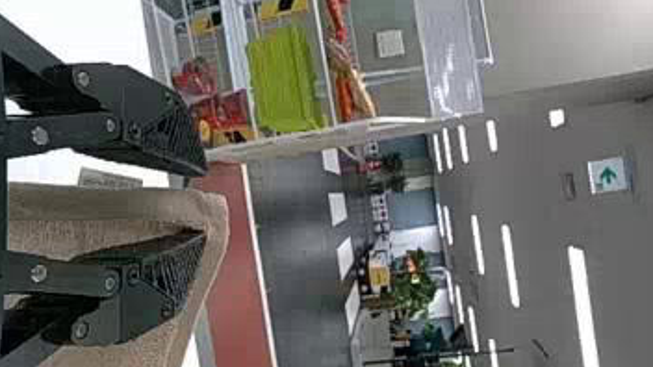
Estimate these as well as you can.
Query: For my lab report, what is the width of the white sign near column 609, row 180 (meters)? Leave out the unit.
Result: 0.23
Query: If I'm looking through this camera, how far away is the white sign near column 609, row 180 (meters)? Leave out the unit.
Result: 2.71
